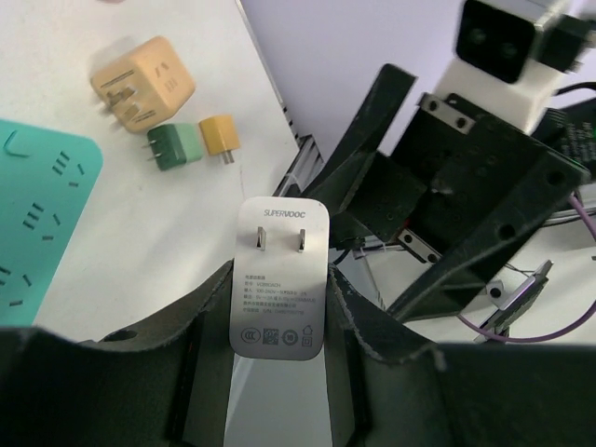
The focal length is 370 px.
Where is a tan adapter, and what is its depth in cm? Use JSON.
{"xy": [147, 84], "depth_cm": 29.8}
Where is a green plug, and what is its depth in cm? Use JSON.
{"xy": [177, 144], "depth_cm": 35.5}
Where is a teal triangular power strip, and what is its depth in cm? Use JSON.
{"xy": [50, 168], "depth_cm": 22.8}
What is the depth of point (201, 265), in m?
0.393
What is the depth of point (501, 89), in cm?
19.0
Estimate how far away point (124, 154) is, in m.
0.327
